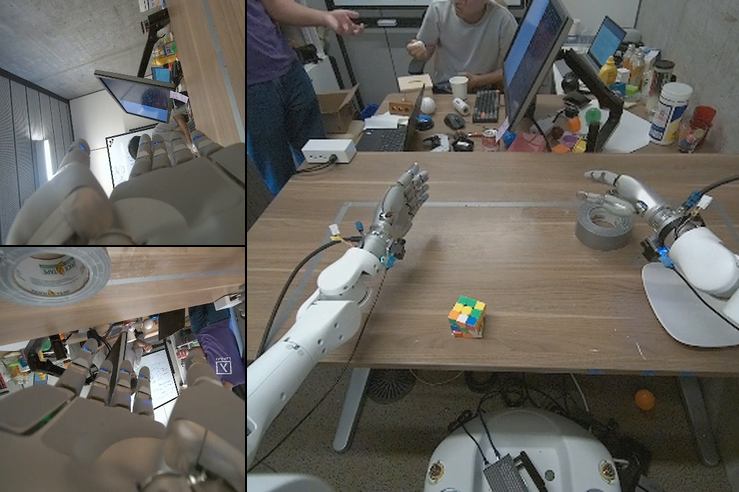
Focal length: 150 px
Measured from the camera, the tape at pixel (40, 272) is 23 centimeters away.
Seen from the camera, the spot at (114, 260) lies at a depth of 27 centimeters.
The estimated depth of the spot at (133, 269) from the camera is 30 centimeters.
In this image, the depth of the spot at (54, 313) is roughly 40 centimeters.
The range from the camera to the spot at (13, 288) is 20 centimeters.
